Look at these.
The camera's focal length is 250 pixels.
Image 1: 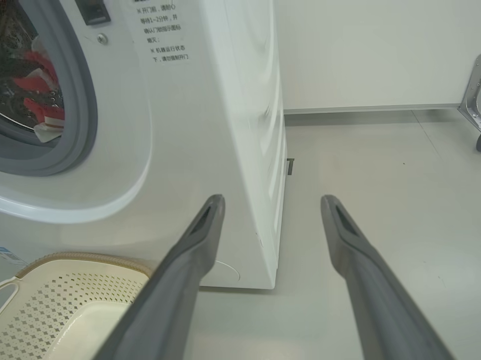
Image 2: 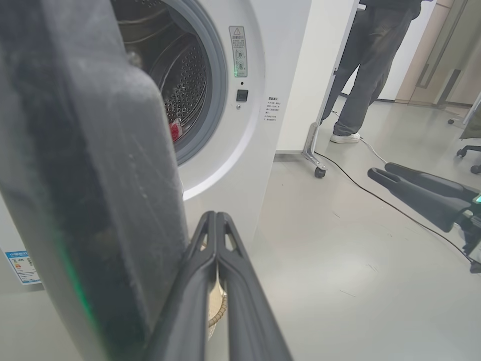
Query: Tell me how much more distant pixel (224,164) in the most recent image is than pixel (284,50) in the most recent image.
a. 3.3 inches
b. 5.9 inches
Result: a
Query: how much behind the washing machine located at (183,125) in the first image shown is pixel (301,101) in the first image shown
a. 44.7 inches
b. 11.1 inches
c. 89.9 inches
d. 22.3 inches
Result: d
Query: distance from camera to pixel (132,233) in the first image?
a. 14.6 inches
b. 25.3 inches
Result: a
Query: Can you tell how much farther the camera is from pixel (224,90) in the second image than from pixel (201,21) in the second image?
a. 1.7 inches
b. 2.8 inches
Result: b
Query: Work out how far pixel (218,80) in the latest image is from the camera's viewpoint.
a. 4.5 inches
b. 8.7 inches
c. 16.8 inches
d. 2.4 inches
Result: c
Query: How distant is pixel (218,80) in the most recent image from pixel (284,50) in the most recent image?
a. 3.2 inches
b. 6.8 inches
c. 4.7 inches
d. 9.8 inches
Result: c
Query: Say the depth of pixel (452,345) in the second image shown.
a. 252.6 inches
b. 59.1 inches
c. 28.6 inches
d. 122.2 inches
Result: c
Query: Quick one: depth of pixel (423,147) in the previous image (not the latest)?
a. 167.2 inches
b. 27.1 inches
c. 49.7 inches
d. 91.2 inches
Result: b
